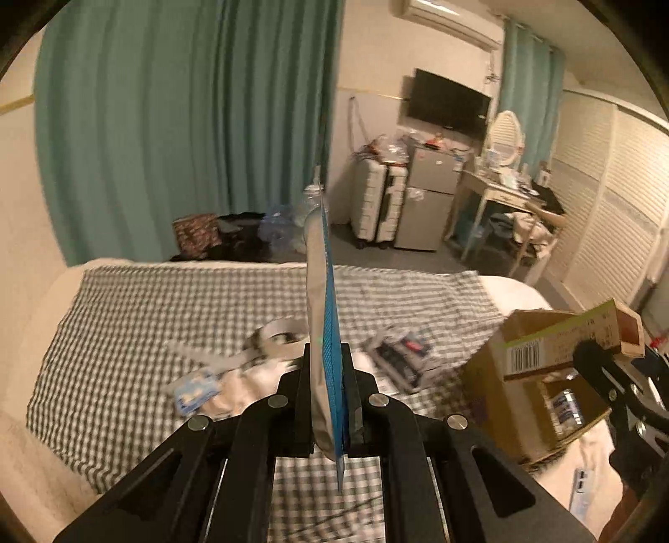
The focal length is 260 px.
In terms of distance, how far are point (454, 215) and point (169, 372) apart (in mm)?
2305

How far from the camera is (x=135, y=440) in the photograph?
0.864 ft

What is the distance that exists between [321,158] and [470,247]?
1417 mm

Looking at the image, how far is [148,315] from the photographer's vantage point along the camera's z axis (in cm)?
44.3

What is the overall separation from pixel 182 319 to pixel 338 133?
5.995 ft

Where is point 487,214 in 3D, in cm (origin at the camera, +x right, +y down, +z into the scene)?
(124.1, -54.8, 163.1)

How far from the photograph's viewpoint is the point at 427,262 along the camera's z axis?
184.0cm

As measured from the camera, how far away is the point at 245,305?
49.9 centimetres

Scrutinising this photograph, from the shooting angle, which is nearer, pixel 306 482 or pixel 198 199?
pixel 306 482

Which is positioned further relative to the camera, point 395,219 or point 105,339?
point 395,219

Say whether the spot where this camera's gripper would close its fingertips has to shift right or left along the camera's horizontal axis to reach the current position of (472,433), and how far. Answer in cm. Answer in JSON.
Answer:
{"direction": "right", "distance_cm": 4.2}

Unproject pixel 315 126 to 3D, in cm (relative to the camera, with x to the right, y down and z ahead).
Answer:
(-7.4, -123.1, 172.7)

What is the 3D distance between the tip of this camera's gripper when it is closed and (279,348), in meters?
0.266

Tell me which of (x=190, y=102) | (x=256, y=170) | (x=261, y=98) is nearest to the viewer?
(x=190, y=102)

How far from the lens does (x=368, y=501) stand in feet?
0.804

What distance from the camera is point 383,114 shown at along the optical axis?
1.635 meters

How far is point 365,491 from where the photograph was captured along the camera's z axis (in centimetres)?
25.9

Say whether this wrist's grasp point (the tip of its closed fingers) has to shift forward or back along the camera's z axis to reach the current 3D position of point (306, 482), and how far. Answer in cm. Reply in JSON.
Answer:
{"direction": "forward", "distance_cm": 13.7}

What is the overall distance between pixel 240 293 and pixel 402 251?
162.6 cm

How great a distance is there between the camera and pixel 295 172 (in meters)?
1.946

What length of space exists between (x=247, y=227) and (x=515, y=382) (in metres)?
1.886

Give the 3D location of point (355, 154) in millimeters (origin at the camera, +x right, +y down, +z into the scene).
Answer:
(240, -1036, 1839)

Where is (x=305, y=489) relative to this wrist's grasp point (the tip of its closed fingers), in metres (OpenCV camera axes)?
(-0.025, 0.230, 0.128)

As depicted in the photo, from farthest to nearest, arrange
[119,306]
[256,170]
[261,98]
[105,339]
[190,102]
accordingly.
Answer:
[256,170], [261,98], [190,102], [119,306], [105,339]

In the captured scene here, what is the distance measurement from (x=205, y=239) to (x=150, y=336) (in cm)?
130.8

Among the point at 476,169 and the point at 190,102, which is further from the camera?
the point at 476,169

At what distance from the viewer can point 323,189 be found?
2.014 meters
